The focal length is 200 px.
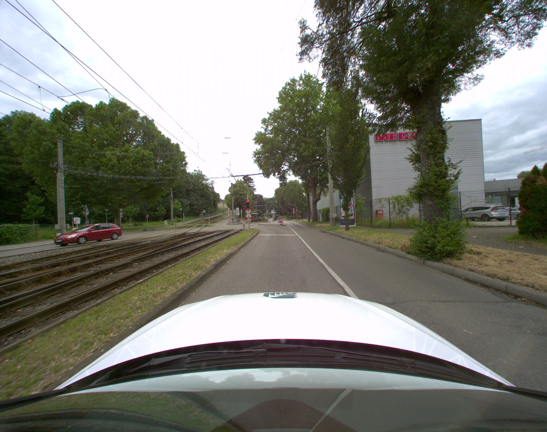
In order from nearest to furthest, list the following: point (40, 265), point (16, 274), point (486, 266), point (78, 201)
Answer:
point (486, 266) → point (16, 274) → point (40, 265) → point (78, 201)

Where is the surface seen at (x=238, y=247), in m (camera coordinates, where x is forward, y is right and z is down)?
(8.85, -1.68, 1.39)

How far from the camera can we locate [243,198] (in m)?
69.7

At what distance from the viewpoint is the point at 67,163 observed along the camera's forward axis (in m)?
29.9

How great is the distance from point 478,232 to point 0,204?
72910 mm

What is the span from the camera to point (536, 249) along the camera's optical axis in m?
6.90

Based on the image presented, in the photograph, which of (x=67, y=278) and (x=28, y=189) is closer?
(x=67, y=278)

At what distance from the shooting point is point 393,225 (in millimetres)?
18135

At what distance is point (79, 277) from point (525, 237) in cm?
1626

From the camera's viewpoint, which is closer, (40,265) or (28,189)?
(40,265)

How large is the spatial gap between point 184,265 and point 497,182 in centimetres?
8147

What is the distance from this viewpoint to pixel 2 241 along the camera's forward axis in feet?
56.8

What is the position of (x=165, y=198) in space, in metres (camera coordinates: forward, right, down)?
(70.77, -38.49, -5.57)

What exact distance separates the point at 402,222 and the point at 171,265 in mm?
17534

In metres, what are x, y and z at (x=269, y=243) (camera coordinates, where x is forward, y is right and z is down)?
(10.87, -0.41, 1.52)

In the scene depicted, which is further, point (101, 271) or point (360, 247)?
point (360, 247)

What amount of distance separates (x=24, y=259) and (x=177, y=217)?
64.6 m

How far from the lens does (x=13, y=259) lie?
9344mm

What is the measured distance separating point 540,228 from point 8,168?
2528 inches

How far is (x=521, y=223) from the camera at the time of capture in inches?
329

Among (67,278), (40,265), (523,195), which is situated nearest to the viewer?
(67,278)

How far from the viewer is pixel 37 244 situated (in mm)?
18142

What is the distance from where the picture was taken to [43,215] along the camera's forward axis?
1464 inches
